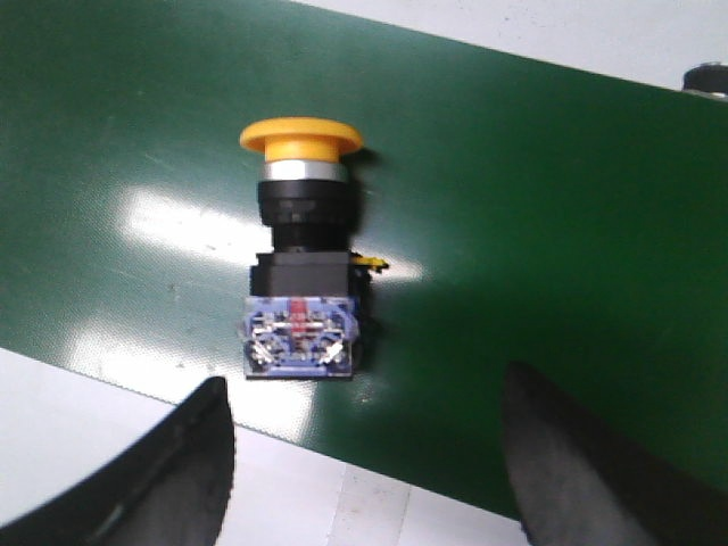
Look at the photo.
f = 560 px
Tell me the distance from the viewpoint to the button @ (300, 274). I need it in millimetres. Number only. 158
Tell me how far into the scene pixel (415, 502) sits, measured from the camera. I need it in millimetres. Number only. 254
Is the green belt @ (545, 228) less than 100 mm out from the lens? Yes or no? No
